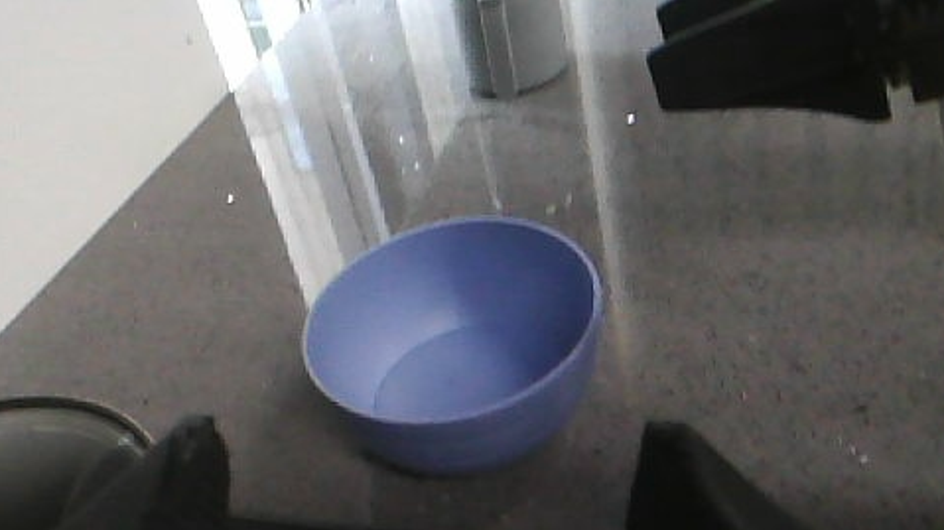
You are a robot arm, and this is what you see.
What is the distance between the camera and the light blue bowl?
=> about 528 millimetres
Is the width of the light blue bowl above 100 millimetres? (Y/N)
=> Y
